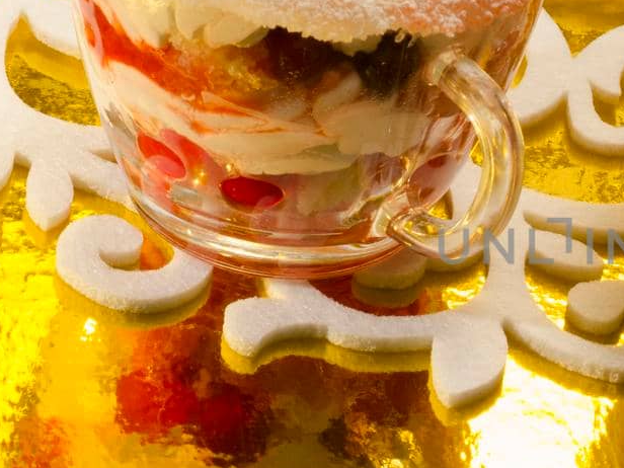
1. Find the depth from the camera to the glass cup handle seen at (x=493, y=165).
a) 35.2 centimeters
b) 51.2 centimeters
b
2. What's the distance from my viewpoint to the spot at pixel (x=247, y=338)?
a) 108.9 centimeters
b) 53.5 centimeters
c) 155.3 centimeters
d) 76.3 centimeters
b
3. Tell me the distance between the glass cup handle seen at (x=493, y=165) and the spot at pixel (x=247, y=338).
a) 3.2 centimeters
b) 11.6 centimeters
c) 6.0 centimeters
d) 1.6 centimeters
c
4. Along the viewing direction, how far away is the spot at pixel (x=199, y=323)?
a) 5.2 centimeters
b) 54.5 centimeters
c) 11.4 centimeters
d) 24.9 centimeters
b
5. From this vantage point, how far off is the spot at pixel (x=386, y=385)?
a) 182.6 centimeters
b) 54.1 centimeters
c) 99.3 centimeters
b
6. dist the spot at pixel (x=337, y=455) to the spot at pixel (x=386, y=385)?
1.9 centimeters
